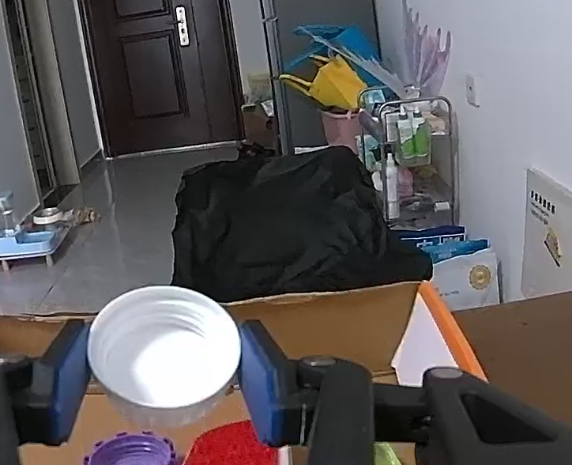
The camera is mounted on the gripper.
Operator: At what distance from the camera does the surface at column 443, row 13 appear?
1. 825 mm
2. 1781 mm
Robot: 2
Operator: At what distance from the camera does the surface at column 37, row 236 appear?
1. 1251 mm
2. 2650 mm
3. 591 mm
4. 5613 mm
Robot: 2
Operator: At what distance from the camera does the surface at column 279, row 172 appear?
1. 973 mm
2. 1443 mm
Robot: 2
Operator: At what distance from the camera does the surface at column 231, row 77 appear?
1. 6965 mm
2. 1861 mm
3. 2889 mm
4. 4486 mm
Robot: 4
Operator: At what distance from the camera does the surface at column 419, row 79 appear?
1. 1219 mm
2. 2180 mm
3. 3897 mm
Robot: 2
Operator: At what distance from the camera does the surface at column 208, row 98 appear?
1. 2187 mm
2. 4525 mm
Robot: 2
